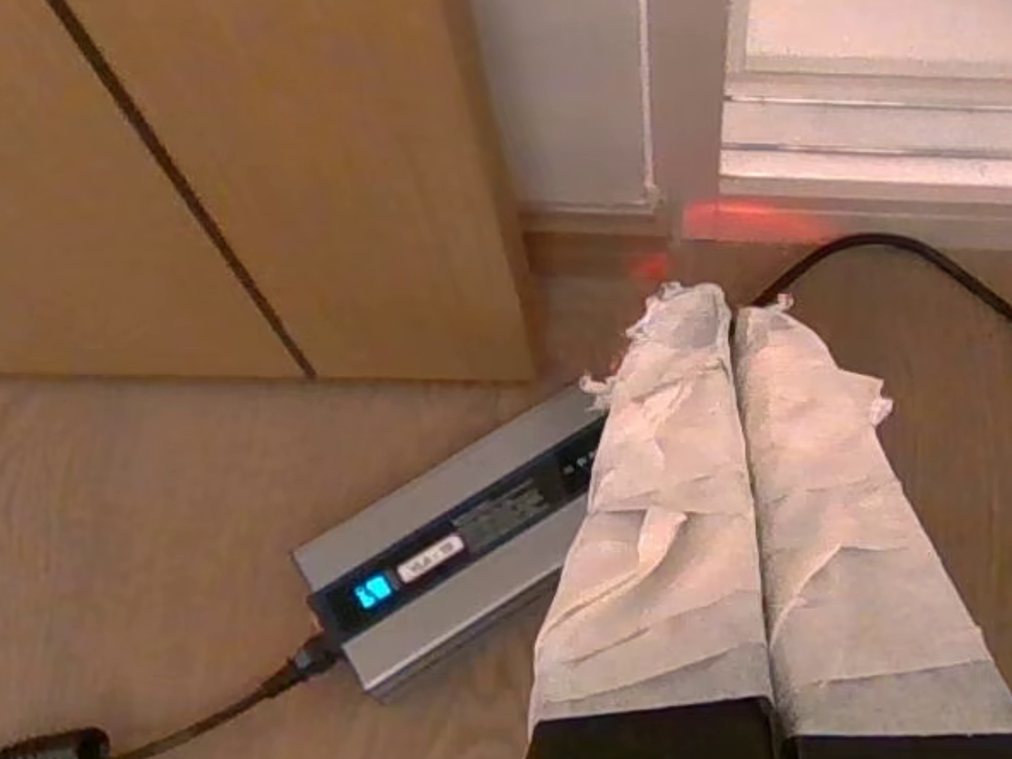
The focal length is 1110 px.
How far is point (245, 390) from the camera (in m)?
0.807
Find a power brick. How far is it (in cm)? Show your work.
Position in the image: (452, 564)
Opposite edges: (430, 471), (510, 603)
Span in the image = √((510 - 430)² + (603 - 471)²) = 154 px
True span ≈ 10.0 cm
Depth = focal length · true span / span in the image = 1110 · 10.0 / 154 = 72.1 cm
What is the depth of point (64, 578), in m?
0.754
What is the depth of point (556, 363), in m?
0.815
